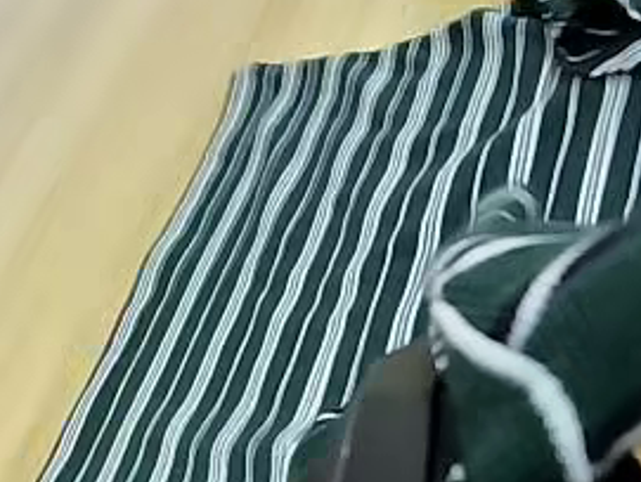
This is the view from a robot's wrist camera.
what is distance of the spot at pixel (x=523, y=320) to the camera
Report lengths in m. 0.063
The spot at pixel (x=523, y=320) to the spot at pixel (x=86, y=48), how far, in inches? 25.8
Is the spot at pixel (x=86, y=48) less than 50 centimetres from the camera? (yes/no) No
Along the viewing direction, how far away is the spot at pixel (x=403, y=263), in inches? 11.9
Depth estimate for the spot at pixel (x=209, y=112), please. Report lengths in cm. 48.8
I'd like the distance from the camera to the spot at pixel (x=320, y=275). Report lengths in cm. 33.1
